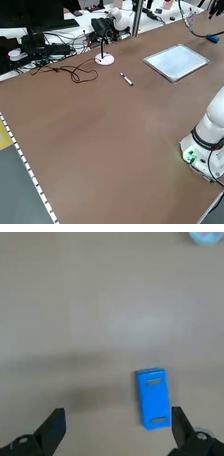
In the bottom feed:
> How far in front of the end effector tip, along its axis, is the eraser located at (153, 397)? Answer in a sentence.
The fingertips would come level with the eraser located at (153, 397) after a forward move of 177 millimeters.
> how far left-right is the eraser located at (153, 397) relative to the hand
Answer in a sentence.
The arm's lateral step to align the jaws with the eraser located at (153, 397) is 53 millimeters right.
